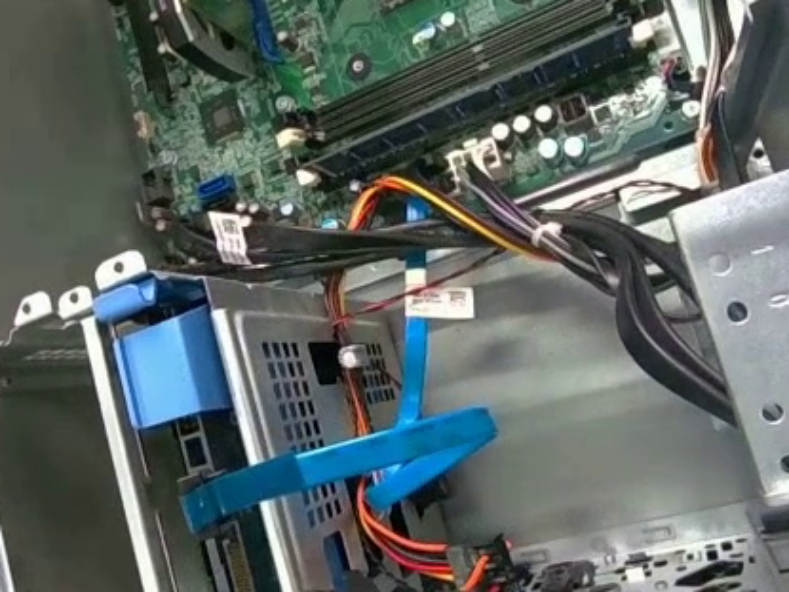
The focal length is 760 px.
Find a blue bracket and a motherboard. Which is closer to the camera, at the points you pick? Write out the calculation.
Blue bracket: pixel (426, 448), depth ≈ 16.7 cm
Motherboard: pixel (329, 25), depth ≈ 34.2 cm
Comparison: 16.7 < 34.2
Closer to the camera: blue bracket
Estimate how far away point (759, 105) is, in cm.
20.8
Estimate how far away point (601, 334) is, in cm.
31.1
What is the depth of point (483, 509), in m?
0.329
